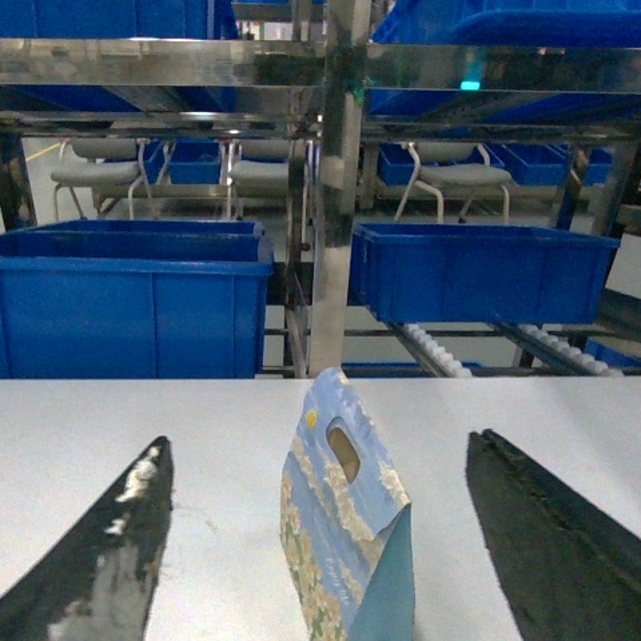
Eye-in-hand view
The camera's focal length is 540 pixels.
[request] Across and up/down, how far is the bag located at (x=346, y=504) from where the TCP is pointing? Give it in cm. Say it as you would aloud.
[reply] right: three centimetres, down: seventeen centimetres
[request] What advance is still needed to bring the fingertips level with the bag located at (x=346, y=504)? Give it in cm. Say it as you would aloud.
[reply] thirteen centimetres
